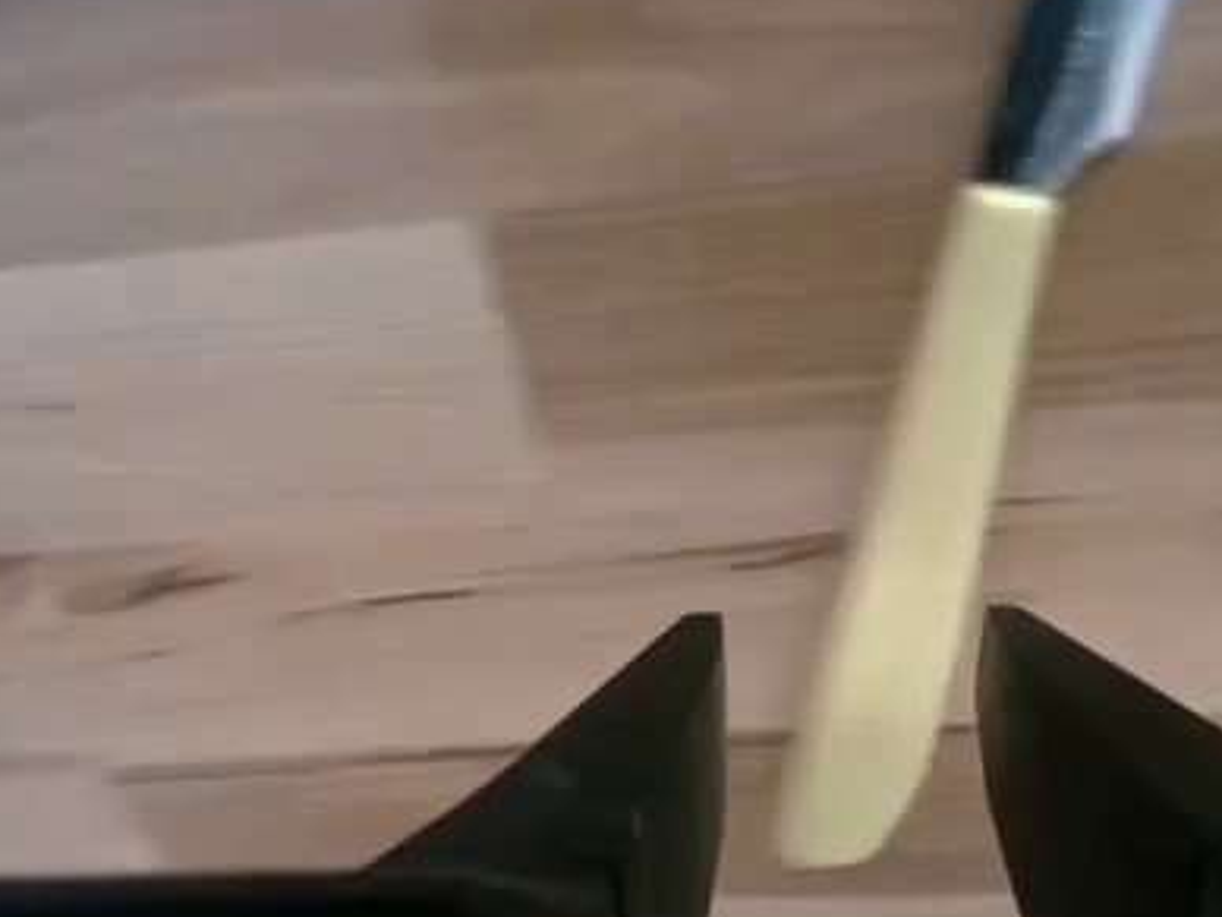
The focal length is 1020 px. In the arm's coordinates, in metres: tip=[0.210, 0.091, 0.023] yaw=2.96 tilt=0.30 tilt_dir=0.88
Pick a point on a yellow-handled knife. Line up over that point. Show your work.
Yellow-handled knife: pixel (905, 537)
Where the gripper would land: (862, 468)
Gap right in the image ≈ 0.006 m
Gap up in the image ≈ -0.007 m
Image right, in the arm's axes = (cos(yaw), sin(yaw)) = (cos(2.96), sin(2.96)) = (-0.984, 0.181)
Image up, in the arm's axes = (-sin(yaw), cos(yaw)) = (-0.181, -0.984)
Move = gap right * image right + gap up * image up = 0.006 * (-0.984, 0.181) + (-0.007) * (-0.181, -0.984) = (-0.005, 0.008) m
Target = tip + move = (0.210, 0.091) + (-0.005, 0.008) = (0.205, 0.099) m
Length of the move = sqrt((-0.005)^2 + 0.008^2) = 0.009 m
Lined up to begin with (within 0.02 m)? 0.009 < 0.02, so yes
